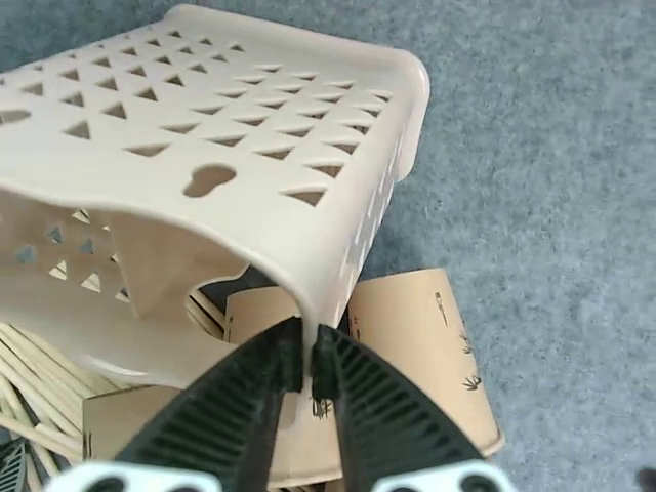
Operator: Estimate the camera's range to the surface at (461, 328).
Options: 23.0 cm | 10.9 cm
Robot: 23.0 cm
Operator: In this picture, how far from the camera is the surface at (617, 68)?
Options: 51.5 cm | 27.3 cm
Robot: 27.3 cm
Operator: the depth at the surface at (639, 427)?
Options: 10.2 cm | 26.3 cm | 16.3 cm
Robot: 26.3 cm
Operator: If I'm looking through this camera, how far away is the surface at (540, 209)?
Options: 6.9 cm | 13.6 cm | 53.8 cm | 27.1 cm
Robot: 27.1 cm
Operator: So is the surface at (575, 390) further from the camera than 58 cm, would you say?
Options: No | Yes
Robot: No
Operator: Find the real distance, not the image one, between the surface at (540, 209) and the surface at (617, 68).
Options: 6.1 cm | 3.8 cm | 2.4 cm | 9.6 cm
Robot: 9.6 cm
